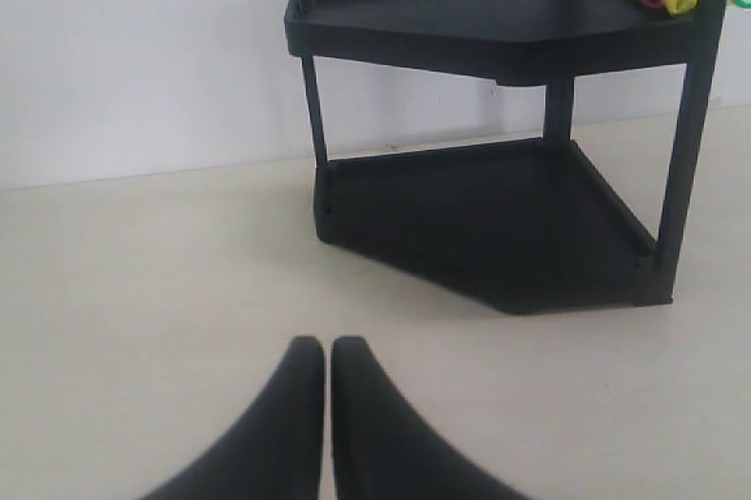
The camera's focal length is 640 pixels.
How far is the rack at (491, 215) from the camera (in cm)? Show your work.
Real size ≈ 29.3 cm
Edges: (313, 135), (700, 135)
Size in pixels = 700 - 313 = 387 px
Distance = focal length * real size / size in pixels = 640 * 29.3 / 387 = 48.5 cm
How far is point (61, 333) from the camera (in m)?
0.486
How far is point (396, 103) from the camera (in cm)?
66.3
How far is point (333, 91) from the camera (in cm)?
65.9
